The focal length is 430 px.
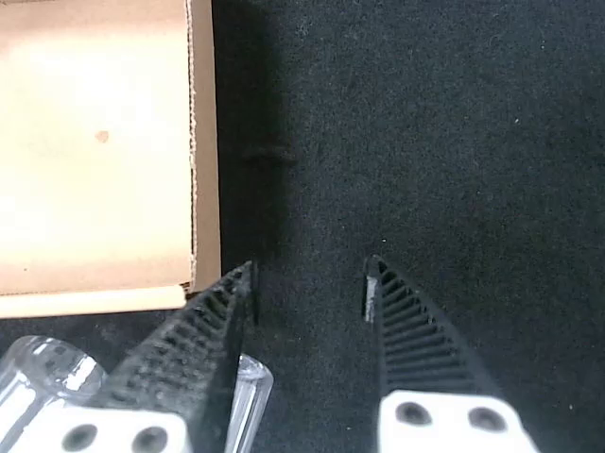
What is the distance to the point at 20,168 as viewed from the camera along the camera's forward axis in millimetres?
190

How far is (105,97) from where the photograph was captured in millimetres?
192

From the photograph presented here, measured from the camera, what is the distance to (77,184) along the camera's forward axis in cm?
18.8

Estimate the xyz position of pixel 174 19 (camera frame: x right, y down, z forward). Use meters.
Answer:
(-0.055, -0.091, 0.195)

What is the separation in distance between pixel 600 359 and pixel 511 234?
0.060 m

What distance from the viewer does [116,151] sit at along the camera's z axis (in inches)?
7.42

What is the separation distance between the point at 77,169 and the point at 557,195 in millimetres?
203

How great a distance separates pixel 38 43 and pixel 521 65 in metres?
0.216

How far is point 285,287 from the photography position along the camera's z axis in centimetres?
17.9

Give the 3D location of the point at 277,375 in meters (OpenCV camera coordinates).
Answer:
(-0.008, 0.063, 0.175)

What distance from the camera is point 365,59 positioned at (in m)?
0.189

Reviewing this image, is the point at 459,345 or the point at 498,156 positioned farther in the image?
the point at 498,156

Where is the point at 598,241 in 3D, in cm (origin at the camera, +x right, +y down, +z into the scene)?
(12.2, 0.8, 17.5)

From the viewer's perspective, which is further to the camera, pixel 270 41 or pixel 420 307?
pixel 270 41

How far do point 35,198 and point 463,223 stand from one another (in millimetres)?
184

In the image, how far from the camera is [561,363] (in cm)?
17.1

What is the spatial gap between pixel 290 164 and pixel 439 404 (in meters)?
0.123

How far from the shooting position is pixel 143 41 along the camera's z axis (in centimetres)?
19.4

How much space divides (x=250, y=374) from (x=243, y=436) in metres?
0.024

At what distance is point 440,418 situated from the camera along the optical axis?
79 mm

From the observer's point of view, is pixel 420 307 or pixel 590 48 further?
pixel 590 48
